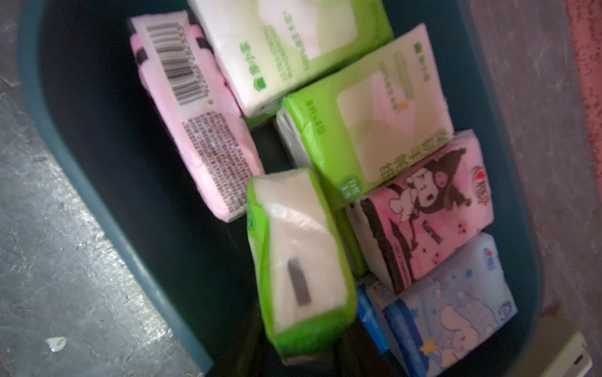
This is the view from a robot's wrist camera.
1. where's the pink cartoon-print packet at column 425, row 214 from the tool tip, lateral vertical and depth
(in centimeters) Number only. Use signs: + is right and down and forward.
[+6.2, -2.9, +2.5]
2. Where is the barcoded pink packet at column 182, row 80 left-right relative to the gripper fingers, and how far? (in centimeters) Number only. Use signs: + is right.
-4.2
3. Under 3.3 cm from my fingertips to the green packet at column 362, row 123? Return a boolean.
False
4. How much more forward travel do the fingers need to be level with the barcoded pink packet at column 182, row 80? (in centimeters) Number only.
2.1
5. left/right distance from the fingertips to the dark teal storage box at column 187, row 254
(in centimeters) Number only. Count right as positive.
-5.1
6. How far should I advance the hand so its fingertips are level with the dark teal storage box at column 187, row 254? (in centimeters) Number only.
1.0
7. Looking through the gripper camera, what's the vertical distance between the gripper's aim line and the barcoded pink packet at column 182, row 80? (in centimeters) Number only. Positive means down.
-8.5
